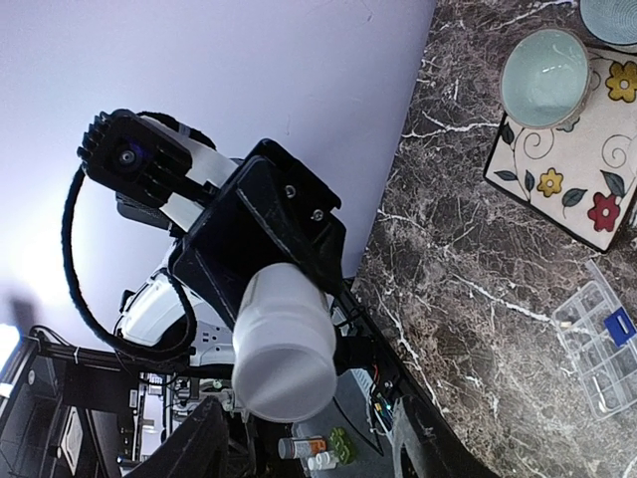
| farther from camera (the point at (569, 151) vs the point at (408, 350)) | point at (408, 350) |
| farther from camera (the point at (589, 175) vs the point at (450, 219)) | point at (450, 219) |
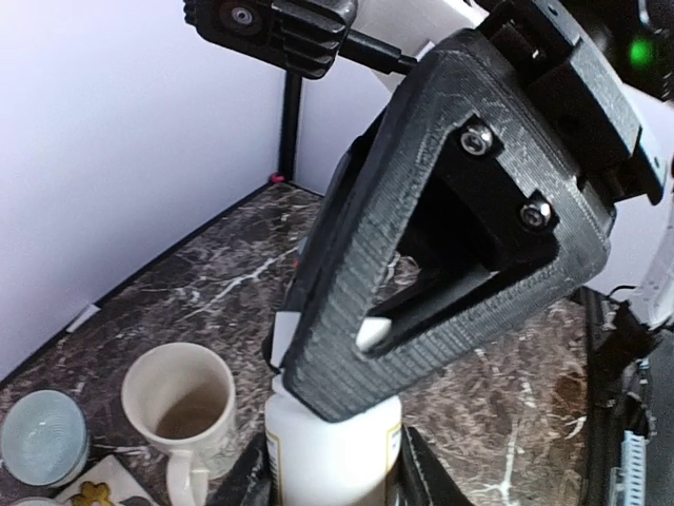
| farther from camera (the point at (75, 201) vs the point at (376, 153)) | point at (75, 201) |
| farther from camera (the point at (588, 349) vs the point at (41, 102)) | point at (588, 349) |
